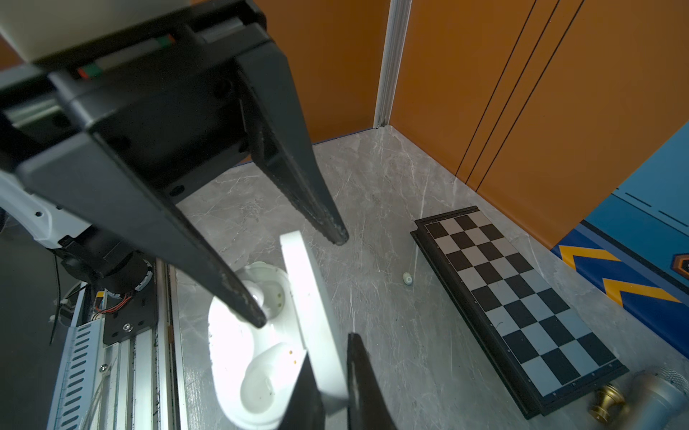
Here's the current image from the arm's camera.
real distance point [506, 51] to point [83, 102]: 67 centimetres
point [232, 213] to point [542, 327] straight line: 61 centimetres
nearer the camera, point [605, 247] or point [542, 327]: Point [542, 327]
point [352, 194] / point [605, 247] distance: 50 centimetres
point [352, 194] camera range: 61 centimetres
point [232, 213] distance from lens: 56 centimetres
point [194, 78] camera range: 8 centimetres
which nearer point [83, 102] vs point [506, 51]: Point [83, 102]
